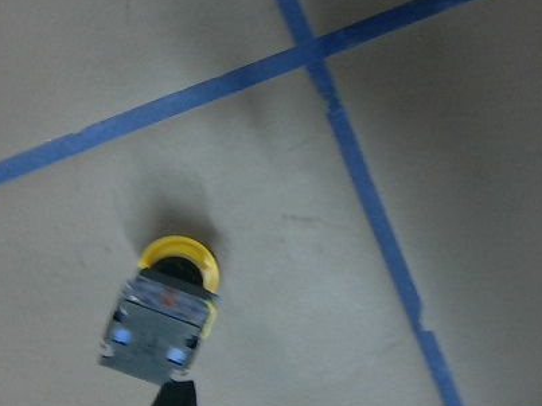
What's the distance to the spot at (334, 230) from the camera position?
28.8 centimetres
The spot at (145, 336) is how far from the spot at (527, 324)?
18.1 centimetres
Estimate the camera's range to the spot at (527, 324).
29.7 centimetres
What depth does the camera see the spot at (392, 266) at?
29.2 centimetres
Tell me the distance from the viewpoint to the spot at (198, 205).
28.7 centimetres
